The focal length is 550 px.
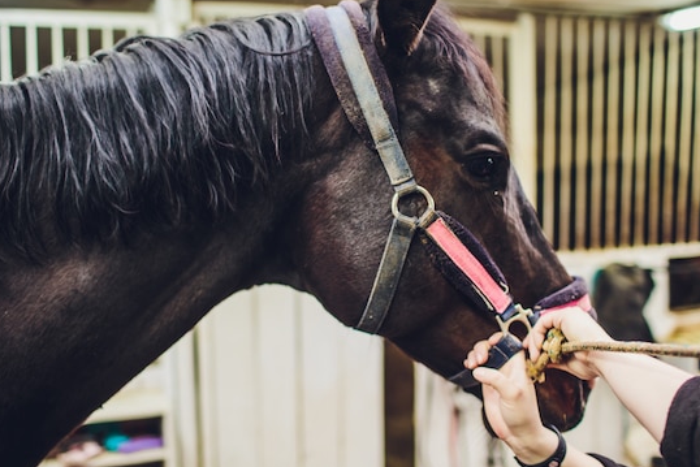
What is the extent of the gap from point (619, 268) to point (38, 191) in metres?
2.51

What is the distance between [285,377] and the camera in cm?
254

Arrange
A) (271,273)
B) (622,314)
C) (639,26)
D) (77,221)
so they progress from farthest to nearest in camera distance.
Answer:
(639,26)
(622,314)
(271,273)
(77,221)

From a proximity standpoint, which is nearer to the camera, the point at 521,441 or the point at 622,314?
the point at 521,441

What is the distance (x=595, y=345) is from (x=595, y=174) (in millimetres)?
2354

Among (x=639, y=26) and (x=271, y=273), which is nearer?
(x=271, y=273)

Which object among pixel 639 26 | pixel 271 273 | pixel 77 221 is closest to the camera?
pixel 77 221

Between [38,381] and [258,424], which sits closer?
[38,381]

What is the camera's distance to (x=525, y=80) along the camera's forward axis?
261cm

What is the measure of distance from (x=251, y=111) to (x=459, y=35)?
39 centimetres

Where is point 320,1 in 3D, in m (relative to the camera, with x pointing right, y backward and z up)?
(-0.13, -2.47, 1.05)

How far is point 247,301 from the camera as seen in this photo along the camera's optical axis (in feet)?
7.99

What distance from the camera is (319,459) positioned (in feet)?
8.68

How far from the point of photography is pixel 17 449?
2.50 ft

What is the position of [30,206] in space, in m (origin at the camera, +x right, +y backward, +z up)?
(-0.41, -0.70, 0.04)

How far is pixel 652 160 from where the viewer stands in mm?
2935

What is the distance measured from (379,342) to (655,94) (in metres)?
1.96

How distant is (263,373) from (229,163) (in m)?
1.90

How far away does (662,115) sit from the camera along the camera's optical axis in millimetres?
3168

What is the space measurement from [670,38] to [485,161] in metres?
2.73

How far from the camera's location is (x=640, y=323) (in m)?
2.49

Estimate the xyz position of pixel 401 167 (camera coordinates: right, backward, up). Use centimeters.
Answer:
(8, -82, 10)

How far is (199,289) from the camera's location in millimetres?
822
